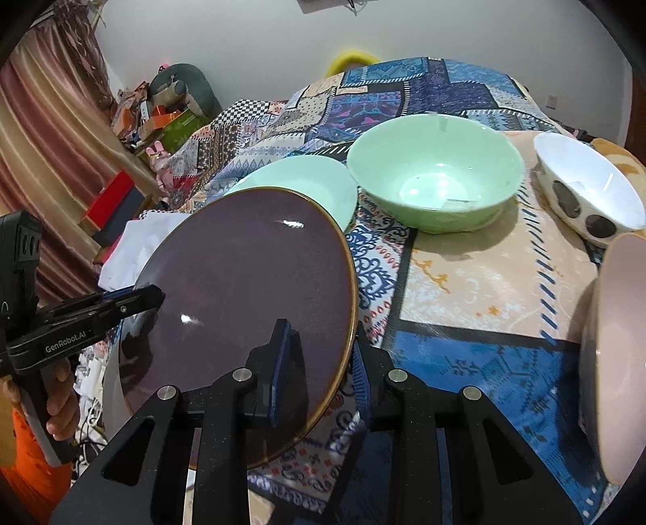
Query: Which is the far one, pixel [288, 194] or pixel [381, 363]?
Result: pixel [288, 194]
Query: Please determine whether pixel [296, 61] is closer to the camera than pixel [178, 158]. True or false?
Result: false
Query: Which is farther out, pixel [250, 371] or pixel [380, 453]?
Result: pixel [380, 453]
